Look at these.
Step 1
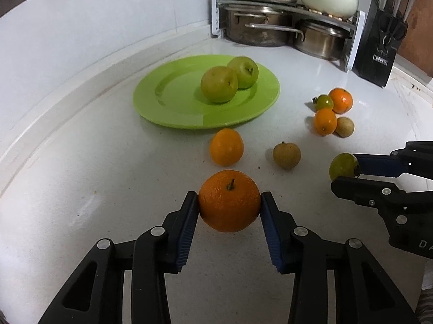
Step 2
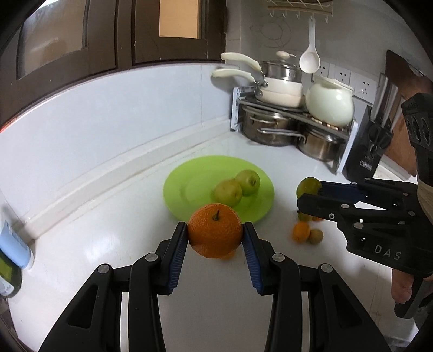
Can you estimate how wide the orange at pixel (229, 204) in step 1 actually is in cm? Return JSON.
{"answer_cm": 3.7}

